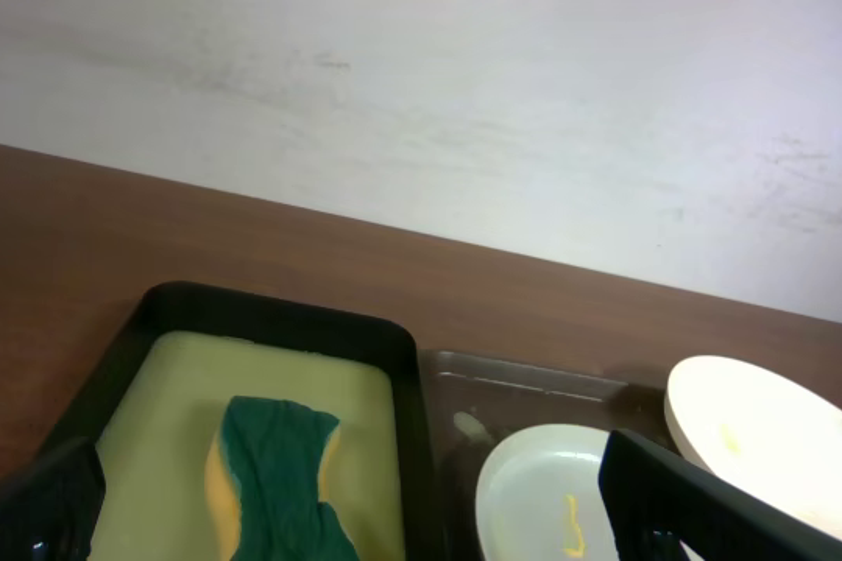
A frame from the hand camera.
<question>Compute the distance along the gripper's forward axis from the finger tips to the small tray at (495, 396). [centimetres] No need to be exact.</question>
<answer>24 cm along the approach axis.</answer>
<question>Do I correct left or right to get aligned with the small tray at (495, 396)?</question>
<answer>Right, as far as I can tell.</answer>
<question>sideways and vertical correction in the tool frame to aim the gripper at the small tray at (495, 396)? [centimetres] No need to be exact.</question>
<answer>Shift 11 cm to the right and 18 cm down.</answer>
